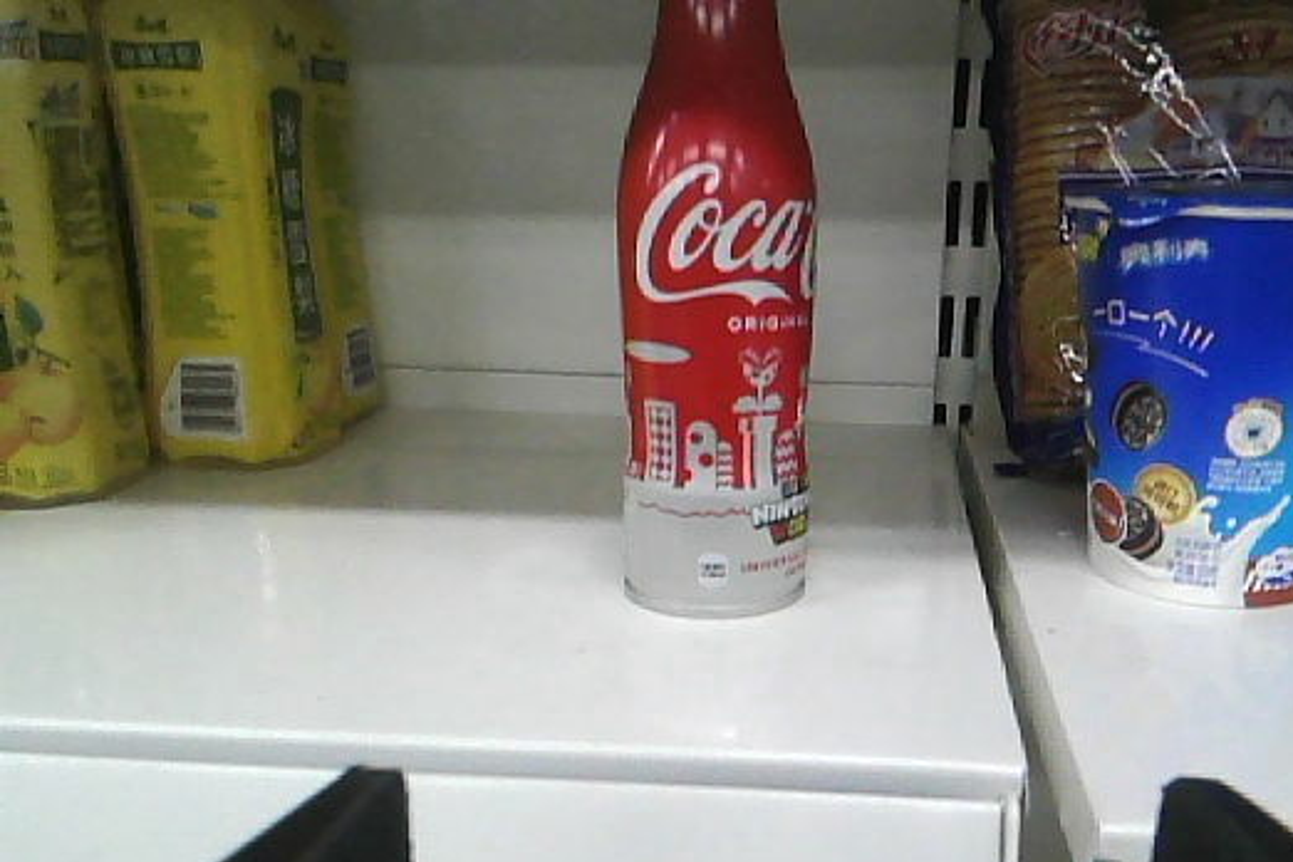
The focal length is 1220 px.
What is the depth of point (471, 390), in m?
0.58
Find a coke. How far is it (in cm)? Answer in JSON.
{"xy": [719, 172], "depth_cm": 29.4}
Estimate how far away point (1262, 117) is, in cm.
44.0
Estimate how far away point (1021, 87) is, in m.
0.46
